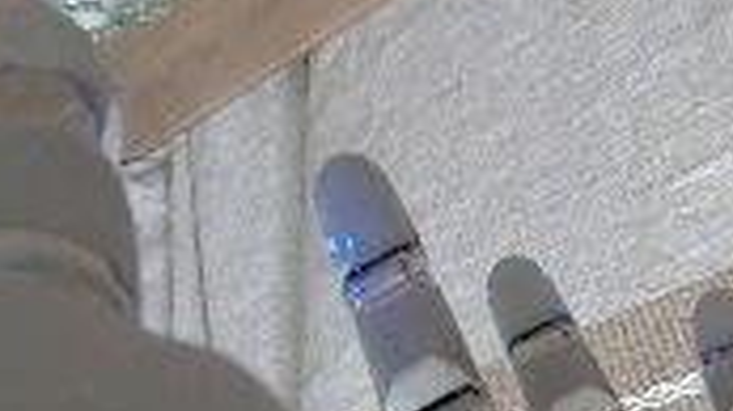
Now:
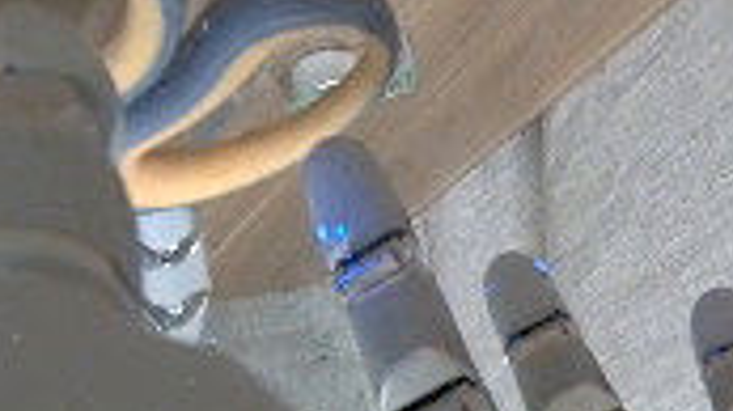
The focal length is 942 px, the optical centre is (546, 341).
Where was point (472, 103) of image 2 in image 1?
[235, 35]
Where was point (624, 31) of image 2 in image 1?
out of view
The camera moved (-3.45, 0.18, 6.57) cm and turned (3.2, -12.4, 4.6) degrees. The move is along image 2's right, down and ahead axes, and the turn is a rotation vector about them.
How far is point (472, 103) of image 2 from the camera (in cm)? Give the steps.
Same point in image 1: (235, 35)
Lens distortion: small, but non-square pixels can throw off triangulation
Depth by eye: about 65.6 cm
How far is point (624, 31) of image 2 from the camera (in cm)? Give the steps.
Same point in image 1: out of view, so can't triangulate
Depth by eye: about 63.1 cm
